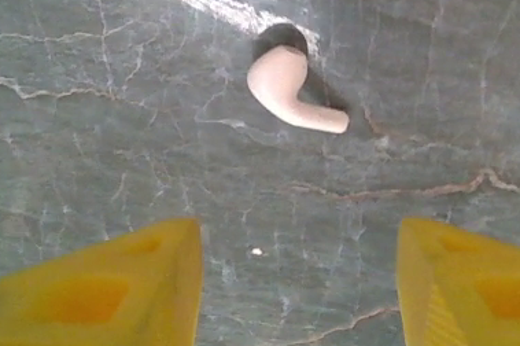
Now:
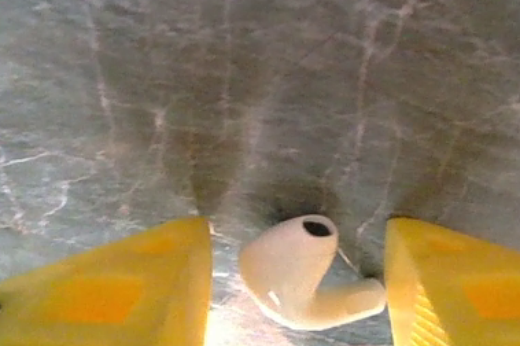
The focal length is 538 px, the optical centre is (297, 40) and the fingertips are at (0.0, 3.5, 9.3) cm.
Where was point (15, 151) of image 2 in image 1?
[113, 22]
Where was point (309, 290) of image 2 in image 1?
[291, 94]
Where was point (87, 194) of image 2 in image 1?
[153, 54]
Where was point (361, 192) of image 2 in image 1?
[318, 29]
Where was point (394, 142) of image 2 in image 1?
out of view
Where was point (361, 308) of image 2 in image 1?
[330, 118]
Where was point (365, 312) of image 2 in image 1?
[334, 124]
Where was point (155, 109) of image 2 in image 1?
out of view
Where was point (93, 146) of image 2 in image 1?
[159, 11]
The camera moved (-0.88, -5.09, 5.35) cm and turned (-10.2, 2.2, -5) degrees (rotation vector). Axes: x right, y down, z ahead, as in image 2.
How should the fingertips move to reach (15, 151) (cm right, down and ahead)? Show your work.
Same point in image 1: (113, 22)
Lens distortion: small
Corrected for the turn = (113, 22) rotated by (10.2, -2.2, 5) degrees = (91, -94)
Shift in y = -94 - 151 = -245 px
Pixels from centre = -94 - 40 = -134 px
Depth = (focal length * move down - pixels from centre * move ahead) / shift = (538 * (-5.09) - (-134) * 5.35) / (-245) = (-2738.42 - (-716.9)) / (-245) = -2021.52 / (-245) = 8.3 cm
Right of the camera = (x - centre x) * depth / focal length = (15 - 297) * 8.3 / 538 = -4.4 cm
Down from the camera = (y - centre y) * depth / focal length = (151 - 40) * 8.3 / 538 = 1.7 cm
From the fingertips = (right, down, depth) - fingertips = (-4.4, 1.7, 8.3) - (0.0, 3.5, 9.3) = (-4.4, -1.8, -1.0) cm
Between the fingers? no
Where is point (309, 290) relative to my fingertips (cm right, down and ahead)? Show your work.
Same point in image 1: (291, 94)
Lens distortion: small
Corrected for the turn = (291, 94) rotated by (10.2, -2.2, 5) degrees = (270, -4)
Shift in y = -4 - 290 = -294 px
Pixels from centre = -4 - 40 = -44 px
Depth = (focal length * move down - pixels from centre * move ahead) / shift = (538 * (-5.09) - (-44) * 5.35) / (-294) = (-2738.42 - (-235.4)) / (-294) = -2503.02 / (-294) = 8.5 cm
Right of the camera = (x - centre x) * depth / focal length = (309 - 297) * 8.5 / 538 = 0.2 cm
Down from the camera = (y - centre y) * depth / focal length = (290 - 40) * 8.5 / 538 = 3.9 cm
From the fingertips = (right, down, depth) - fingertips = (0.2, 3.9, 8.5) - (0.0, 3.5, 9.3) = (0.2, 0.4, -0.8) cm
Between the fingers? yes
